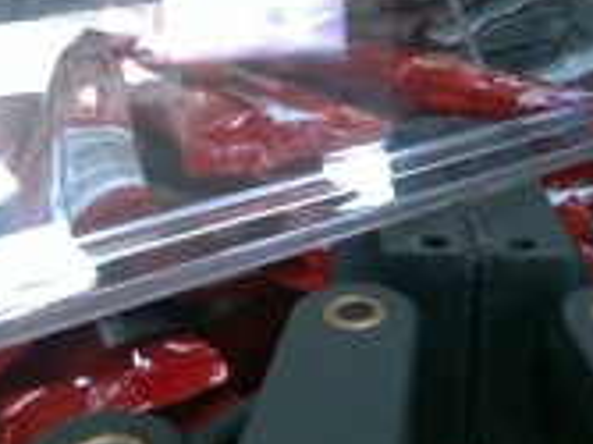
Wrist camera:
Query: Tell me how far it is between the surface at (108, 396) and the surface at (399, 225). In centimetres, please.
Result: Around 3.7cm, point to point.
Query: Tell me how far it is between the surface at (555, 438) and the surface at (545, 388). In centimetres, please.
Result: Around 0.5cm, point to point.
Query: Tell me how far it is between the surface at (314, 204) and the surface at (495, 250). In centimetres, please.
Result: Around 2.1cm, point to point.
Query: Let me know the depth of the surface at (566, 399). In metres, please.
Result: Close to 0.074m.
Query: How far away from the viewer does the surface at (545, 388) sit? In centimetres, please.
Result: Somewhere near 8.1cm.
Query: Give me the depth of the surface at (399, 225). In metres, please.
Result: The camera is 0.090m from the surface at (399, 225).
